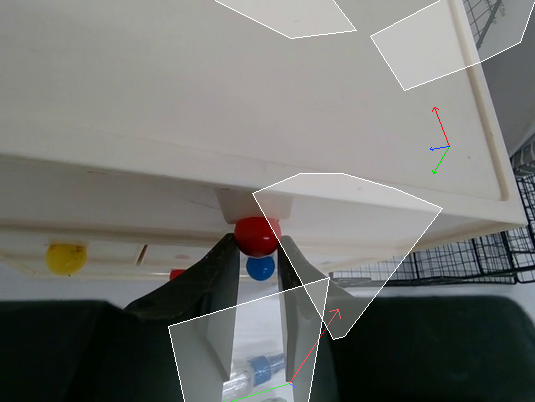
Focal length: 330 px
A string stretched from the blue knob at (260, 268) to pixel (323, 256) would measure 4.1 centimetres.
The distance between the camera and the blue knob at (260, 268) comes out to 21.1 centimetres.
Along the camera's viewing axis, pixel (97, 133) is 7.9 centimetres out.
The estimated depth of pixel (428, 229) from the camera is 15.2 centimetres.
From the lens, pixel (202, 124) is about 9.2 centimetres away.
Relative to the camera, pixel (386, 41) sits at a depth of 14.4 centimetres.
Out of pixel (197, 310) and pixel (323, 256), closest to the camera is pixel (197, 310).
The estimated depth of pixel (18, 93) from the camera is 7.4 centimetres.
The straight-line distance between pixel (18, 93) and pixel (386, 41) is 13.8 centimetres.
